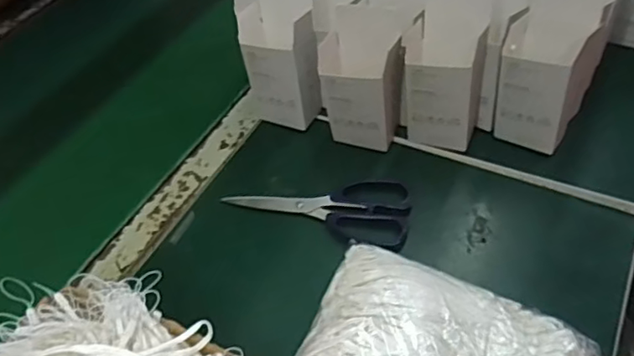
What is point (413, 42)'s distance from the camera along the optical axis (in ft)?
1.827

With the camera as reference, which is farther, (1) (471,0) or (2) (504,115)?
(2) (504,115)

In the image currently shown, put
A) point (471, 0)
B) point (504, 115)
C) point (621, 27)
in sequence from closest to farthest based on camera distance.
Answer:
point (471, 0) → point (504, 115) → point (621, 27)

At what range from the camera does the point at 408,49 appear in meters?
0.561

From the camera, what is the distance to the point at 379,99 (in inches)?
21.58

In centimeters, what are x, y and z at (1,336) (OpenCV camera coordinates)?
(-23.1, 11.6, 42.4)

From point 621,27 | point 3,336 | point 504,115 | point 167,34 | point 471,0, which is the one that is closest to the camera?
point 3,336

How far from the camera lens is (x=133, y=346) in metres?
0.412

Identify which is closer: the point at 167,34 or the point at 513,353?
the point at 513,353

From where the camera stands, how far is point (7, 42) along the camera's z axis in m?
0.804

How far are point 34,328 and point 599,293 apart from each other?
0.453m

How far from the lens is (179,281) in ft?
1.733

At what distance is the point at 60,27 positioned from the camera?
0.832 m

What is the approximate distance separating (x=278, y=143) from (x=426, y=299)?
0.260 meters

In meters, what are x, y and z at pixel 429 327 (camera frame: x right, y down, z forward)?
(0.084, 0.111, 0.425)

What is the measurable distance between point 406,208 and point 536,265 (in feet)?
0.413

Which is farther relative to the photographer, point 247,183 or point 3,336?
point 247,183

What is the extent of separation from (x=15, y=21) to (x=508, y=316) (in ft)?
2.600

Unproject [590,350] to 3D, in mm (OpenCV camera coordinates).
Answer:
(208, 131, 433)

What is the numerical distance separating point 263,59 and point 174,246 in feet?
0.678

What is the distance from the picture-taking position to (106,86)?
0.749m

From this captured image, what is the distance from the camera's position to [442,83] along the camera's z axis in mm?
533

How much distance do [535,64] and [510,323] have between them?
23.3 cm
